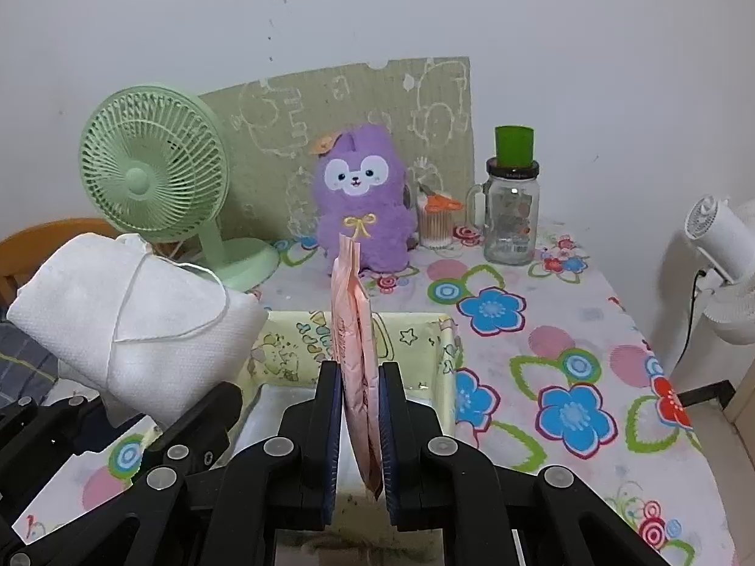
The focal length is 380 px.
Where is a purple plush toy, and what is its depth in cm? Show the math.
Pixel: (364, 200)
Edge pixels: (317, 203), (404, 196)
Size in pixels = √((404 − 317)² + (203 − 196)²) = 87 px
Physical size ≈ 12.4 cm
Depth = focal length × physical size ÷ size in pixels = 380 × 12.4 ÷ 87 = 54.2 cm
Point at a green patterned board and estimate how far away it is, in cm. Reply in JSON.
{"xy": [349, 118], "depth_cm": 54.7}
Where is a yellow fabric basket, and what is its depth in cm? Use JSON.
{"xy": [422, 343], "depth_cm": 28.9}
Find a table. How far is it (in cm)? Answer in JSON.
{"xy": [593, 325], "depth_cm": 36.6}
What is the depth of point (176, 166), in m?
0.379
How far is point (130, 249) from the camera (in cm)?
12.7
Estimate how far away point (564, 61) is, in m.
0.452
